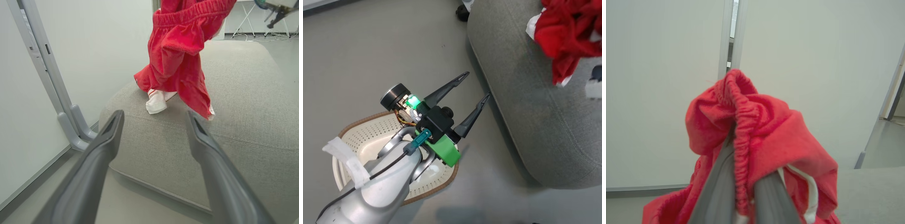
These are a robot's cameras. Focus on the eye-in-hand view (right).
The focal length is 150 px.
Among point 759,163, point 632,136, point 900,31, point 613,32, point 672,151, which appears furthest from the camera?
point 900,31

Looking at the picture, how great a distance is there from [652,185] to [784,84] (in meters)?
0.773

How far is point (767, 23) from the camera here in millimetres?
622

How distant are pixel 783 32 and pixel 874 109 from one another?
760 millimetres

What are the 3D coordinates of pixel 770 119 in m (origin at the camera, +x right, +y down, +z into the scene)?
(0.008, 0.004, 0.082)

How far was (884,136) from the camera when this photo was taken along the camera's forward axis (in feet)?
8.280

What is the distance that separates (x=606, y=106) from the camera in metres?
0.501

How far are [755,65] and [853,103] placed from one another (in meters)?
0.627

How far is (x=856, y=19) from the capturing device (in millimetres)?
752

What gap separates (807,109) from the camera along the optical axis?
81.9cm

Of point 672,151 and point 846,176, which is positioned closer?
point 846,176

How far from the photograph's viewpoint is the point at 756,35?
0.622 meters

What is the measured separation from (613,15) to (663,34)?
6.29 inches

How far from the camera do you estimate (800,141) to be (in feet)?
0.259

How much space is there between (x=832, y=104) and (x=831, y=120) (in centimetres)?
9.0

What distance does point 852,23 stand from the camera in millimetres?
750

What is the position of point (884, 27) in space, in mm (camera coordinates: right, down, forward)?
(661, -436, 822)

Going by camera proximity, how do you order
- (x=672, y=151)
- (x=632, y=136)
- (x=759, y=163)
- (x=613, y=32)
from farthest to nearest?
1. (x=672, y=151)
2. (x=632, y=136)
3. (x=613, y=32)
4. (x=759, y=163)

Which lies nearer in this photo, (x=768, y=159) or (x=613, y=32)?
(x=768, y=159)

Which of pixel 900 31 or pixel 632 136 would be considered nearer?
pixel 632 136

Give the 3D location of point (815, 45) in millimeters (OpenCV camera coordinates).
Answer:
(273, -306, 722)

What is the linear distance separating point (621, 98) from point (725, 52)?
17.09 inches

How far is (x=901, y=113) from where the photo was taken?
3.530m
